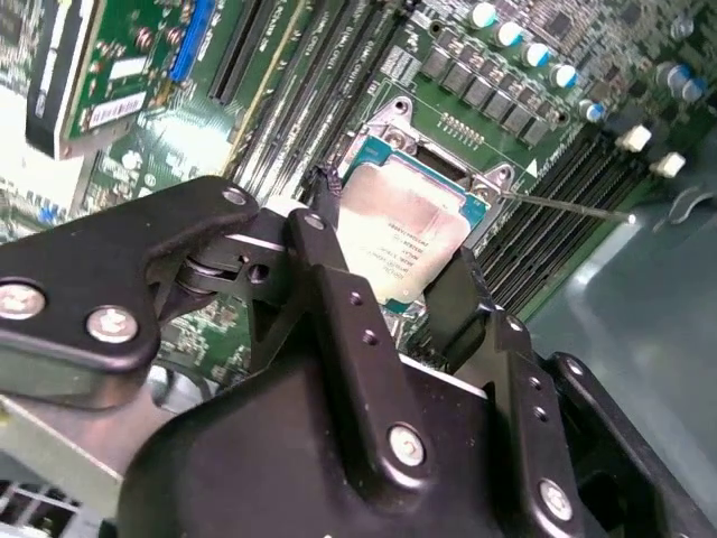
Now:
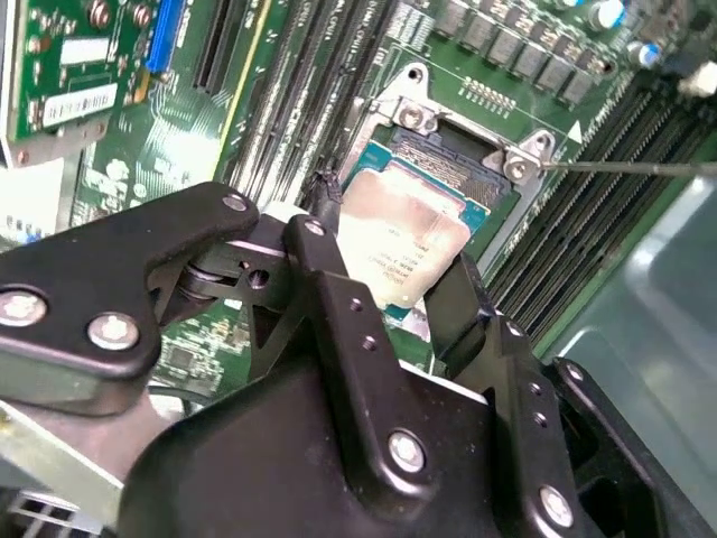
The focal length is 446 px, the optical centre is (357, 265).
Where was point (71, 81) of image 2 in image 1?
[114, 92]
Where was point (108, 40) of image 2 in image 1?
[145, 58]
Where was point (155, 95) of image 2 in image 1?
[173, 99]
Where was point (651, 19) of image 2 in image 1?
[599, 82]
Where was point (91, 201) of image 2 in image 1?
[104, 184]
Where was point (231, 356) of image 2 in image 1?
[217, 335]
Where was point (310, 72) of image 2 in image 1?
[312, 94]
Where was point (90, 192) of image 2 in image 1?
[104, 177]
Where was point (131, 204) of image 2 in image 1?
[141, 192]
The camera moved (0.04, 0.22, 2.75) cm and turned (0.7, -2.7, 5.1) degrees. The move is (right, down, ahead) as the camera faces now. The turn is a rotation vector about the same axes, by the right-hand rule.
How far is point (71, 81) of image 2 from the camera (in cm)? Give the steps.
Same point in image 1: (114, 92)
Lens distortion: small
With the camera's turn undone = (114, 92) rotated by (-0.7, 2.7, -5.1) degrees = (128, 123)
Parallax in x = 128 - 71 = 57 px
Pixels from centre = 128 - 357 = -229 px
Depth = (focal length * move right - pixels from centre * move ahead) / parallax = (446 * 0.04 - (-229) * 2.75) / 57 = (17.84 - (-629.75)) / 57 = 647.59 / 57 = 11.4 cm
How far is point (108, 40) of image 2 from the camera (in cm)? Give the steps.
Same point in image 1: (145, 58)
Lens distortion: small
With the camera's turn undone = (145, 58) rotated by (-0.7, 2.7, -5.1) degrees = (155, 87)
Parallax in x = 155 - 108 = 47 px
Pixels from centre = 155 - 357 = -202 px
Depth = (focal length * move right - pixels from centre * move ahead) / parallax = (446 * 0.04 - (-202) * 2.75) / 47 = (17.84 - (-555.5)) / 47 = 573.34 / 47 = 12.2 cm
